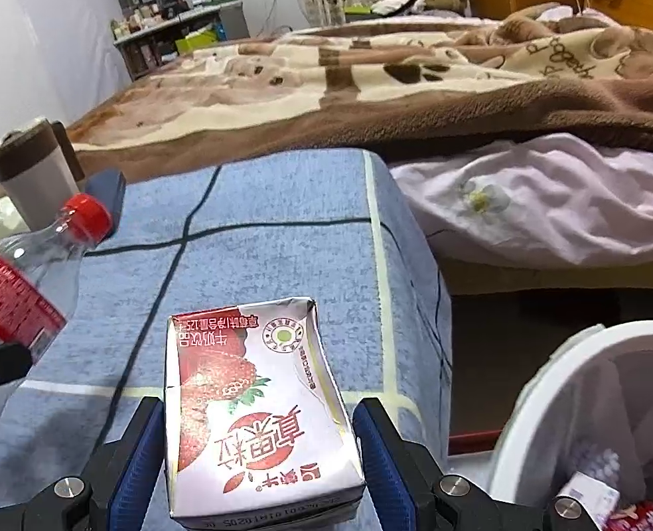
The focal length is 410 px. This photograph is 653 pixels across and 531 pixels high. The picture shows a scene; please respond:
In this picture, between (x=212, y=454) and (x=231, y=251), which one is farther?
(x=231, y=251)

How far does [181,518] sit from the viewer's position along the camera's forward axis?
80 millimetres

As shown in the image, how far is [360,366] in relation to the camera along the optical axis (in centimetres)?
21.2

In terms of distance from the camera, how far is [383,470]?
8.7 centimetres

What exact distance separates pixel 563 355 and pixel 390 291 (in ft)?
0.377

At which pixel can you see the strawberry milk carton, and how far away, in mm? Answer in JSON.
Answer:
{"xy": [263, 424], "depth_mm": 102}

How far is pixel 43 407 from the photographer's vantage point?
21.3cm

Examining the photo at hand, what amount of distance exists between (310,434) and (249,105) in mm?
782

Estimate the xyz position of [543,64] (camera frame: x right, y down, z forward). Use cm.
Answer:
(50.2, -45.1, 74.3)

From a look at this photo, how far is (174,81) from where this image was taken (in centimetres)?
111.7

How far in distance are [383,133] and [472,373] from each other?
408 millimetres

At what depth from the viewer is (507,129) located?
49.3 centimetres

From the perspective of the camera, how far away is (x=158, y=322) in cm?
26.1

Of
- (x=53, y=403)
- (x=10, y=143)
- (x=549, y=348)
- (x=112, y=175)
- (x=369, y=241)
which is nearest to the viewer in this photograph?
(x=53, y=403)

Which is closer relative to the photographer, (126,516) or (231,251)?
(126,516)

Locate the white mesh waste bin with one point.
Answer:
[531, 397]

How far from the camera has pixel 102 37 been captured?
6.176ft

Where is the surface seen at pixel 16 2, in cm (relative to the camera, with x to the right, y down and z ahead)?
(-135.7, -132.6, 120.9)

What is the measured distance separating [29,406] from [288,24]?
2675 millimetres
